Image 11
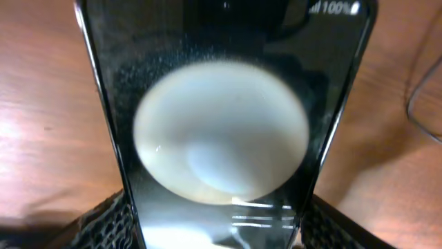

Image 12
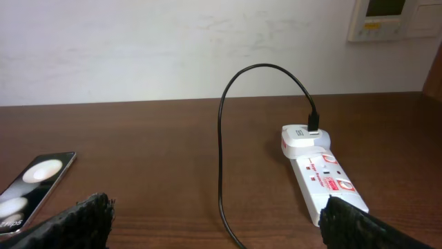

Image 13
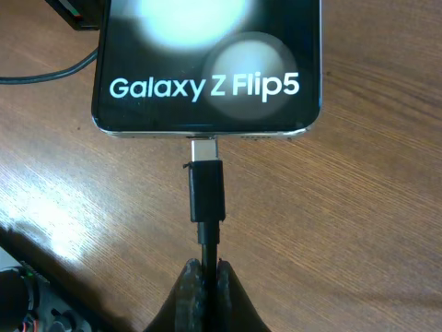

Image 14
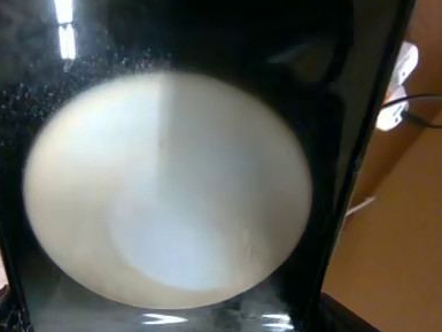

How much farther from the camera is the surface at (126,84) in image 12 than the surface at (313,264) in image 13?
33.4 cm
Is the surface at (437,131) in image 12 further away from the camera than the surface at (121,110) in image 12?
no
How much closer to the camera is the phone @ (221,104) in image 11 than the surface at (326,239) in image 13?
21.3 cm
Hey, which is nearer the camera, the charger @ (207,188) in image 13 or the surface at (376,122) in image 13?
the charger @ (207,188) in image 13
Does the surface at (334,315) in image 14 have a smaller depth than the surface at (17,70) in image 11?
yes
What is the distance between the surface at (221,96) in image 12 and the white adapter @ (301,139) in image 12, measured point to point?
approximately 32.8 cm
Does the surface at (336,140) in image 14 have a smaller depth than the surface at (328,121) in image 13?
yes
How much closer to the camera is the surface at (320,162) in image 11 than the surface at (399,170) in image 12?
28.0 cm
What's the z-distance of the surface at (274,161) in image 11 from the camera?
approximately 7.9 cm
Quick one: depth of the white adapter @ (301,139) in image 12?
approximately 35.4 cm
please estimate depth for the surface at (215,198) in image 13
approximately 9.0 cm
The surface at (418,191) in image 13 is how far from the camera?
approximately 27.5 cm
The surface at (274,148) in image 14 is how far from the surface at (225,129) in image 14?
approximately 1.0 cm
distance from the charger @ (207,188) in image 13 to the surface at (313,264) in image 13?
approximately 22.7 cm
